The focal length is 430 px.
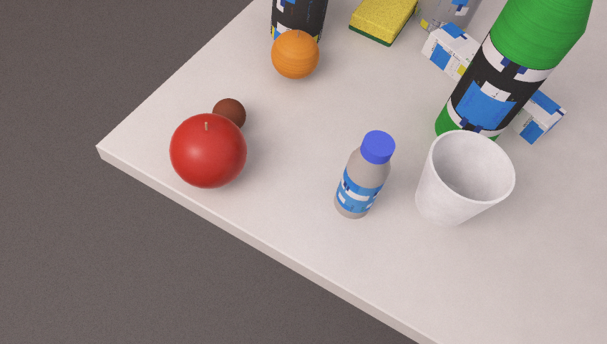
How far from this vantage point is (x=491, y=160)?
46.6 cm

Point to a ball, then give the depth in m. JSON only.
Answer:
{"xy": [231, 110], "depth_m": 0.491}

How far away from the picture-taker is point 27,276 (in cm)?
122.4

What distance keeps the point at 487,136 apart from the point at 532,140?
9.6 centimetres

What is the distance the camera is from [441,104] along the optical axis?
0.592 m

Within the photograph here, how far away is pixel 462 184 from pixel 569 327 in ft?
0.589

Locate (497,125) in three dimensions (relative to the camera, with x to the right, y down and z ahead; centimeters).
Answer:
(22.3, -5.4, 49.7)

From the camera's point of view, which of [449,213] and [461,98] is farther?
[461,98]

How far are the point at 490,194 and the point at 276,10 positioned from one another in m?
0.353

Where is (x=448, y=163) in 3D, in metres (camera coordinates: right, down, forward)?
(0.167, -0.009, 0.496)

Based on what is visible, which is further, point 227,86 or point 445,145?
point 227,86

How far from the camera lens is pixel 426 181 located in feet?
1.474

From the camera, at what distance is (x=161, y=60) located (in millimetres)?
1736

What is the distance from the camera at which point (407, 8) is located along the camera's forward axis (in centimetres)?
65.5

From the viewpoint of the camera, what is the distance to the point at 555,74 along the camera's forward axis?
659 millimetres

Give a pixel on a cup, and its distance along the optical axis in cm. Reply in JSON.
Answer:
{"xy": [465, 175], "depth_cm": 49.8}

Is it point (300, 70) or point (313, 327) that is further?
point (313, 327)

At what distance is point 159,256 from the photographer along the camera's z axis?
130.5cm

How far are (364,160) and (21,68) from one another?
169.8cm

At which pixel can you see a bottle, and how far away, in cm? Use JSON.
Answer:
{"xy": [364, 175], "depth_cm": 40.9}
